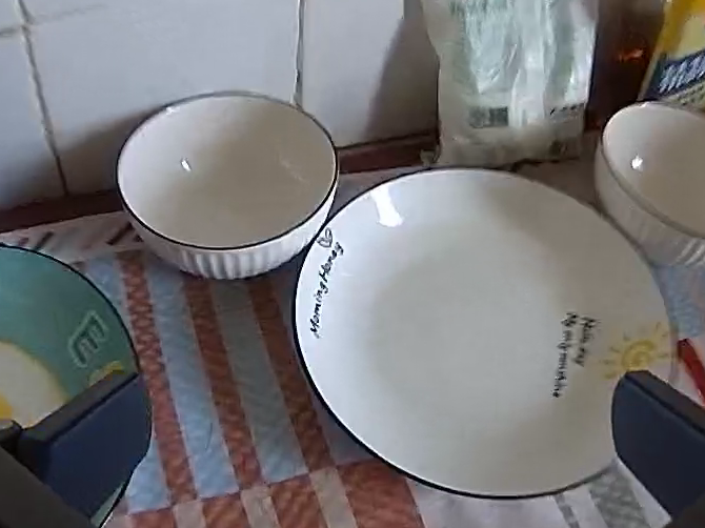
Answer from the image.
Check whether the white ribbed bowl at pixel [227, 181] measures more than 6.2 centimeters from side to side. True or false? true
In terms of distance to the camera, which is greater: the big white plate at pixel [472, 313] or the striped cloth at pixel [250, 490]? the big white plate
